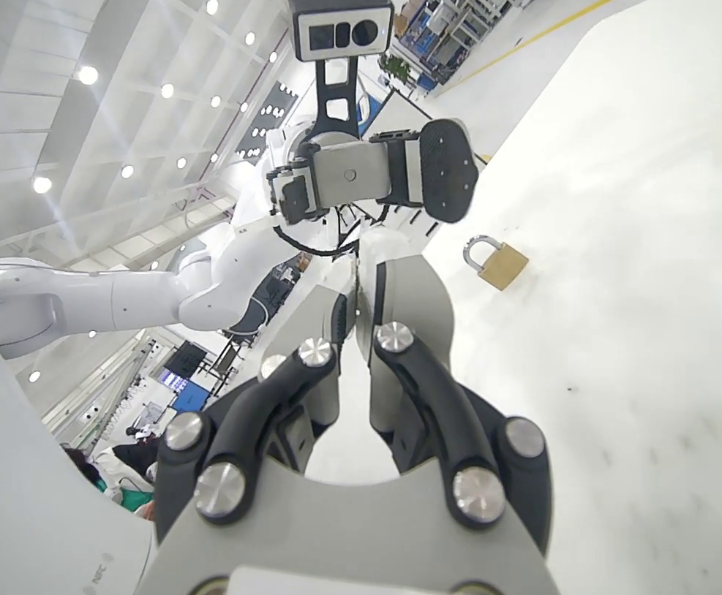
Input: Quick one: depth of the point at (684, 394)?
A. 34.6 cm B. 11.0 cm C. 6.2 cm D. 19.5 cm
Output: D.
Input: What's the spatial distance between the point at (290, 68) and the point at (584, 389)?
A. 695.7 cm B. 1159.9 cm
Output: A.
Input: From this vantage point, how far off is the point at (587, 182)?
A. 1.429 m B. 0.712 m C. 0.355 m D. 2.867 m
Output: C.
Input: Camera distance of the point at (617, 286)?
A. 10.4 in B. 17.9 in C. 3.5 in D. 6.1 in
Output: A.
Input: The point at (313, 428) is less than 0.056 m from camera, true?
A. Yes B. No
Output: B.
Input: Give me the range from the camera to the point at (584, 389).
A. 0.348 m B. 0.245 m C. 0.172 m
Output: B.
